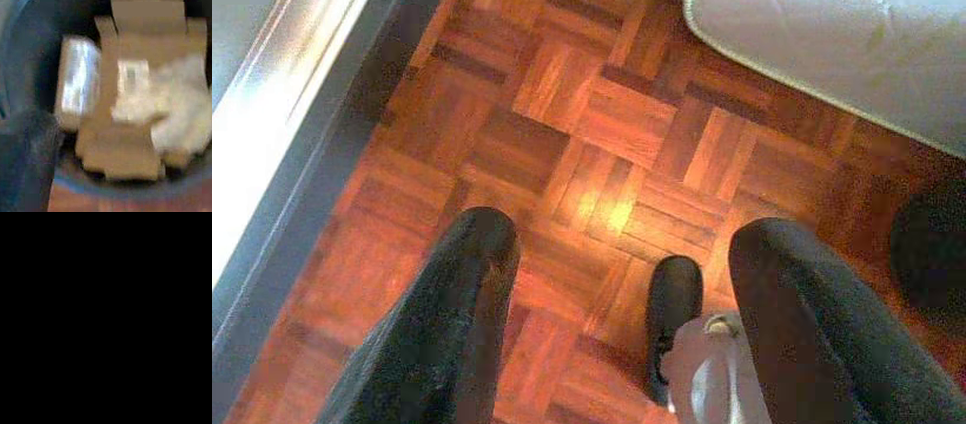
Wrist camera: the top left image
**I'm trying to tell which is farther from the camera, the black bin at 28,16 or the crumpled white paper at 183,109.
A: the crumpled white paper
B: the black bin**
A

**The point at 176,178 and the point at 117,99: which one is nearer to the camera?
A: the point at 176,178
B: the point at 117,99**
A

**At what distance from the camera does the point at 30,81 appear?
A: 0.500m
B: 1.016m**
A

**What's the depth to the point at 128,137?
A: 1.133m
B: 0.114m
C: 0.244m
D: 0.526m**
D

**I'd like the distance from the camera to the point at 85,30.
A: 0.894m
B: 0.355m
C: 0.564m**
C

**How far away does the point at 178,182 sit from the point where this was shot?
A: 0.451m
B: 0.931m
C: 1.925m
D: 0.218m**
A

